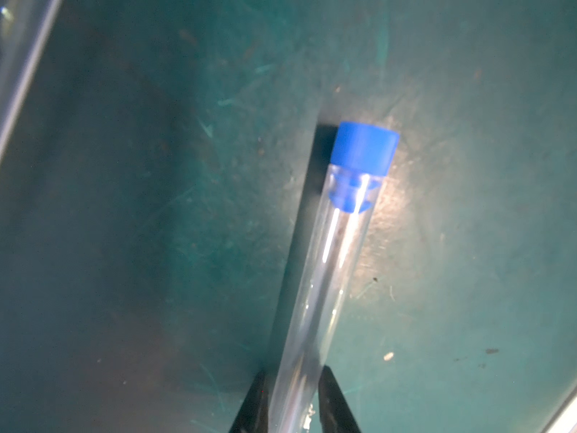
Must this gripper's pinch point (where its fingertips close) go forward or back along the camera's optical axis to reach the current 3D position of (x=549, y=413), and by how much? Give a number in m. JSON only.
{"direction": "forward", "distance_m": 0.022}

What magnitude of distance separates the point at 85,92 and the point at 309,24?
0.192ft

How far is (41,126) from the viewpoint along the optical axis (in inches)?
2.55

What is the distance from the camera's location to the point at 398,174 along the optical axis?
7.5 centimetres

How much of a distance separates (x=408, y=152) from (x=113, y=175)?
86mm

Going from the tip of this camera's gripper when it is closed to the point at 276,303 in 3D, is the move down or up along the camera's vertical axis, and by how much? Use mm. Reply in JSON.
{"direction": "up", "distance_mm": 25}

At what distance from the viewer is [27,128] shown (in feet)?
0.212

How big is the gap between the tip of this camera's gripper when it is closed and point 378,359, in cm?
3.4

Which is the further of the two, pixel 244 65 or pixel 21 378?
pixel 21 378

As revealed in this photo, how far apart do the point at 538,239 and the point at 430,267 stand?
0.134ft

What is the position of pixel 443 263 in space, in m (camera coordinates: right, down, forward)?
(0.056, 0.016, 0.085)

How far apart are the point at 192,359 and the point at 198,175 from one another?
2.53 inches

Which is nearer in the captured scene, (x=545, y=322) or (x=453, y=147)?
(x=453, y=147)

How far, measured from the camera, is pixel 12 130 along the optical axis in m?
0.065

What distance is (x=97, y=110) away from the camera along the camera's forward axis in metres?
0.065

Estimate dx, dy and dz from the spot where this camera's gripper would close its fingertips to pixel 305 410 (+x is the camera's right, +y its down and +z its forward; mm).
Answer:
(4, 18, 1)

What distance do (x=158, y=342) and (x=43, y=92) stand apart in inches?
3.00

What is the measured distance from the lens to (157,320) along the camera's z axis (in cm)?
8.3

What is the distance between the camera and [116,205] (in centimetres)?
7.2

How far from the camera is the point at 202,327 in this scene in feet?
0.281

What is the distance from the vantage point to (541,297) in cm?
9.3

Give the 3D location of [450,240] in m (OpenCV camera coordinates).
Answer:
(0.057, 0.008, 0.083)

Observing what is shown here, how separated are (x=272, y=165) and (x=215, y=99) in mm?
22

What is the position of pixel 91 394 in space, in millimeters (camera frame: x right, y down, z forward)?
(-74, 63, 90)
